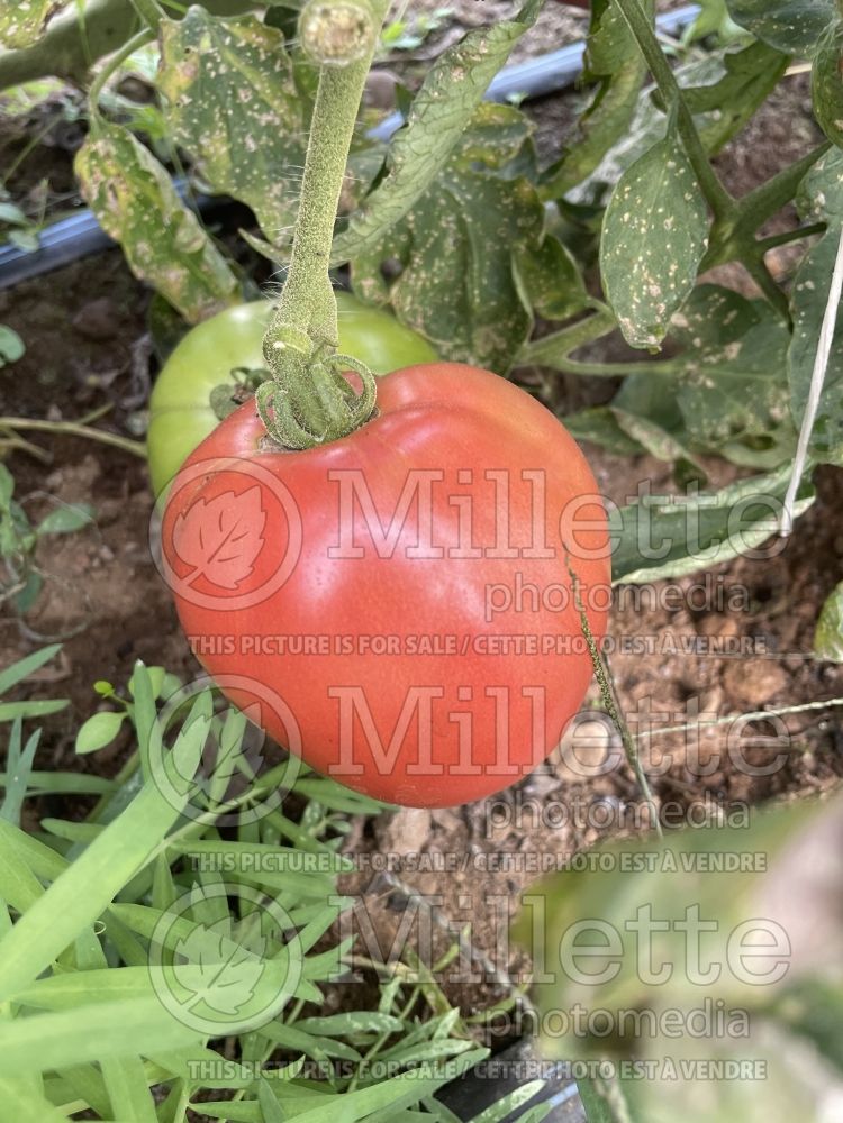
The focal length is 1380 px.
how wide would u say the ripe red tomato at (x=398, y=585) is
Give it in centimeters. About 8.7 cm
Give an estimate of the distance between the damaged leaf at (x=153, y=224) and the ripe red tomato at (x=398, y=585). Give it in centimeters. About 14.9 cm
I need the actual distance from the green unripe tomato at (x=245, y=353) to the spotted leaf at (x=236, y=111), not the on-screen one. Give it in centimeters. About 5.6 cm
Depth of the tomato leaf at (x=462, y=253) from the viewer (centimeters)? About 34.2 cm
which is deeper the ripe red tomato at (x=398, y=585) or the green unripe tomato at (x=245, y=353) The green unripe tomato
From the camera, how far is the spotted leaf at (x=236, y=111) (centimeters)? About 32.1 cm
